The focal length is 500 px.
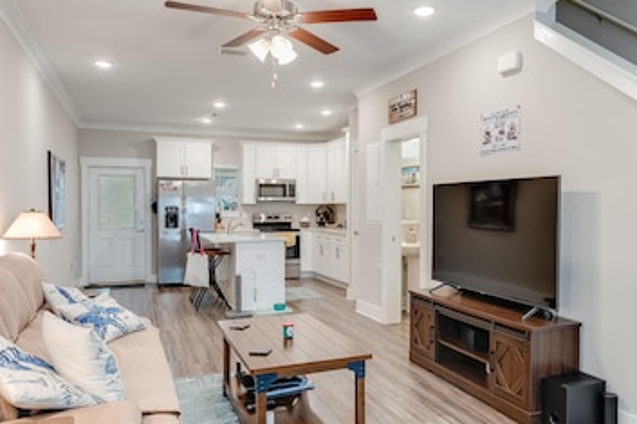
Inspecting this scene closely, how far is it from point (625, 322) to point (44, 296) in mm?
3625

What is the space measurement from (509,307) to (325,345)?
1372 mm

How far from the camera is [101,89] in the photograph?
625cm

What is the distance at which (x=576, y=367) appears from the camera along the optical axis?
3.06m

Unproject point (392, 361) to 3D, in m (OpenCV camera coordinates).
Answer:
(0.64, 1.26, 4.22)

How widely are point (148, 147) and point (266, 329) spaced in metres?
6.20

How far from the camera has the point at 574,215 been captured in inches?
123

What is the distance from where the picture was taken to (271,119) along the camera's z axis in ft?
26.9

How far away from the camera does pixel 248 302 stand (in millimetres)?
6098

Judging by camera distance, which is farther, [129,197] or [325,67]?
[129,197]

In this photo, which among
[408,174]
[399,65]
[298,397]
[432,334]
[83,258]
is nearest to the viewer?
[298,397]

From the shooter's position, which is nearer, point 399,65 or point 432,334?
point 432,334

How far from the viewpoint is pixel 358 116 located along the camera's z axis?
6.32 m

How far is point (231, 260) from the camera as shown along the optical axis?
246 inches

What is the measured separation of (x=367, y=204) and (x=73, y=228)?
14.7ft

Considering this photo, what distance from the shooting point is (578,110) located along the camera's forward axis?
10.0ft

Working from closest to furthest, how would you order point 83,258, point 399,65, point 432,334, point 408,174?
1. point 432,334
2. point 399,65
3. point 408,174
4. point 83,258

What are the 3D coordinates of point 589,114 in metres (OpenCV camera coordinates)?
(1.70, -0.61, 2.98)

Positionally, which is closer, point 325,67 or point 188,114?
point 325,67

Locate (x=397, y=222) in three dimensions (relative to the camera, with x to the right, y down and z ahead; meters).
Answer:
(0.87, 0.11, 5.34)

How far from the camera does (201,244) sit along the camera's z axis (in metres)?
6.75

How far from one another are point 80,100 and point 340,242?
164 inches

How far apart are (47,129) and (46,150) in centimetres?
27
